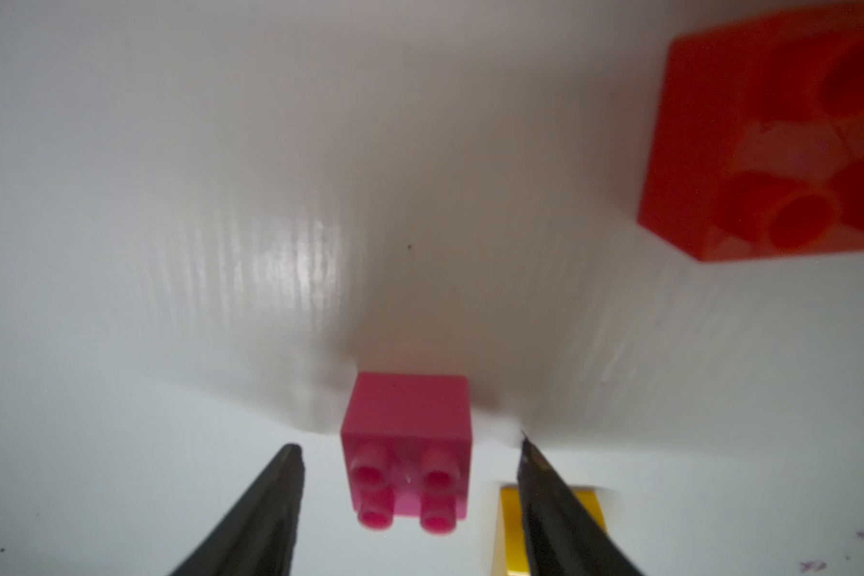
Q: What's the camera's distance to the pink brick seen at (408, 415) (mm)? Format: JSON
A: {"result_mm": 84}
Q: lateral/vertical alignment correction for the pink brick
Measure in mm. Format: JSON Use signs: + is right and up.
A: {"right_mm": 0, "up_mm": 22}
